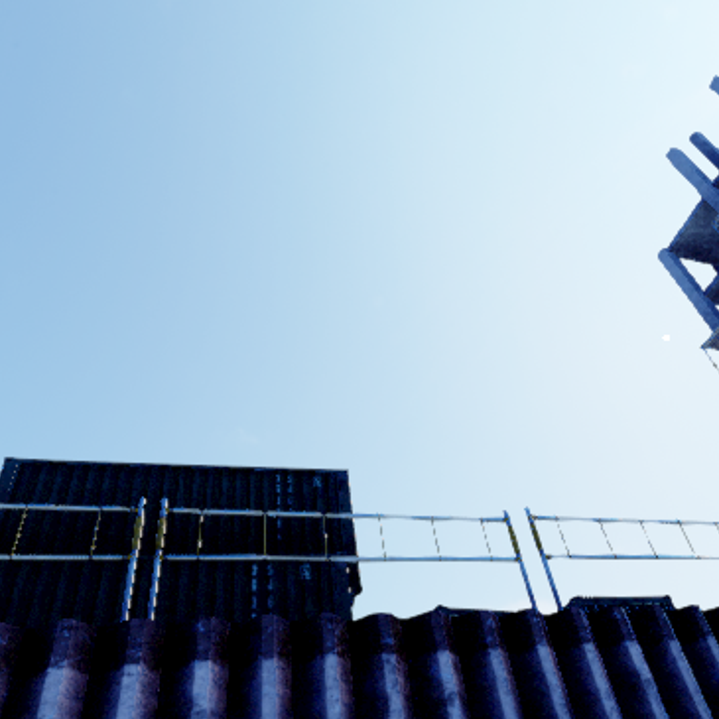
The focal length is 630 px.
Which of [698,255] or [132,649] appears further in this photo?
[698,255]

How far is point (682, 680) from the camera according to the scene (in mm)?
5836

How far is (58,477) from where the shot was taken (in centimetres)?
1153

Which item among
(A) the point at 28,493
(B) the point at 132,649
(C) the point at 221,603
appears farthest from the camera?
(A) the point at 28,493

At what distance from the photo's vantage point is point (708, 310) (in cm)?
2978

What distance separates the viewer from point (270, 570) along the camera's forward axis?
9617 mm

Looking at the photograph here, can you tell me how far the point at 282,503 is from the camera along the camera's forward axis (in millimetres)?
12118

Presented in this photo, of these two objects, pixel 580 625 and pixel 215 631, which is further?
pixel 580 625

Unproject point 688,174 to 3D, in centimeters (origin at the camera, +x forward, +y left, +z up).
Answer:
(3205, -1758, 983)

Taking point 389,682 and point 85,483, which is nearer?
point 389,682

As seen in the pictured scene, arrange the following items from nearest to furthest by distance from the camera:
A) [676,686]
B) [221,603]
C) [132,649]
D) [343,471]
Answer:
[132,649] < [676,686] < [221,603] < [343,471]

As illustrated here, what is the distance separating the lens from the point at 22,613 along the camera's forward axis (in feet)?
28.0

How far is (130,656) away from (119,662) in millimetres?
89

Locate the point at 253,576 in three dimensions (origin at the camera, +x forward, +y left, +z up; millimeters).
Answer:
(9497, 1522, -3200)

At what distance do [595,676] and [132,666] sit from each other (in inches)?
156

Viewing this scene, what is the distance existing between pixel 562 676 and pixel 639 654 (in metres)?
0.85

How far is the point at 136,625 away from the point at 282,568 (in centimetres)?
482

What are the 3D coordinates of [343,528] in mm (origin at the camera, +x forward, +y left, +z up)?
(11997, 243, -3203)

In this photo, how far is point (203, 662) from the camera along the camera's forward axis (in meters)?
4.98

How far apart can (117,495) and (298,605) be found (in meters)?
4.16

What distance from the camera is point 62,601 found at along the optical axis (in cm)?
871

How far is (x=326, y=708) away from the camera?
16.2 ft

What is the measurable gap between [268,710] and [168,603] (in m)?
4.64
